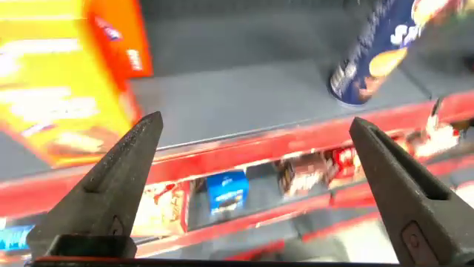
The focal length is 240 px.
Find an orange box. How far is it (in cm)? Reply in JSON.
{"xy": [69, 110], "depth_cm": 20.1}
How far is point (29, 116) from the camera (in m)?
0.198
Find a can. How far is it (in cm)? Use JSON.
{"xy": [398, 18], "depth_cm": 24.5}
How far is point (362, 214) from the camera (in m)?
1.075
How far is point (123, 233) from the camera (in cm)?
8.5
